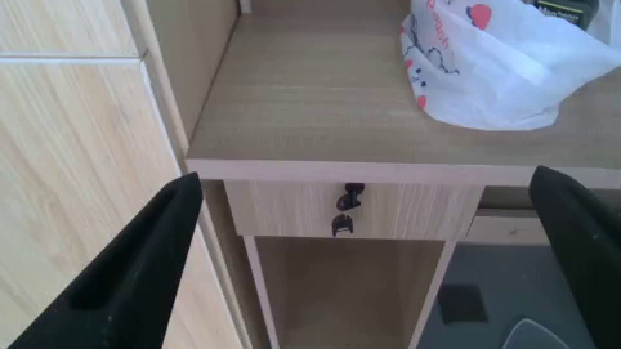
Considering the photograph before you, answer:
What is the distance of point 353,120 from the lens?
468 mm

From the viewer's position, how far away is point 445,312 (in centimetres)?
100.8

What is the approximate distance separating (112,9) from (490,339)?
100.1 cm

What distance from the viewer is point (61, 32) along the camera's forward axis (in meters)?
0.34

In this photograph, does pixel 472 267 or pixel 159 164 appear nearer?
pixel 159 164

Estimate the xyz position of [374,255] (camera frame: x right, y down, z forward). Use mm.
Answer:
(154, 198, 993)

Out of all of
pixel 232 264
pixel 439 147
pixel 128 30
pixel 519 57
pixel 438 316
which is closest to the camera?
pixel 128 30

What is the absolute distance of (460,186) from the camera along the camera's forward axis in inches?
17.90

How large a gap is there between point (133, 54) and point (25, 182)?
0.726 ft

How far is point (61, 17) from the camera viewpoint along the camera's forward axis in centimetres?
33.4

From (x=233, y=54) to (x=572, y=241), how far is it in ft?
1.70

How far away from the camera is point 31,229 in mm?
519

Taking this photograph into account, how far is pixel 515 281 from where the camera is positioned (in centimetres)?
105.3

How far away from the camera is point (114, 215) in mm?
496

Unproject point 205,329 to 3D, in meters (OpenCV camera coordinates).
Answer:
(-0.175, 0.261, 0.693)

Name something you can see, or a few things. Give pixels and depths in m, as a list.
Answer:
- bag (499, 58): 0.402 m

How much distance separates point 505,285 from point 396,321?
0.36m

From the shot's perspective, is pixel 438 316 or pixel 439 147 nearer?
pixel 439 147
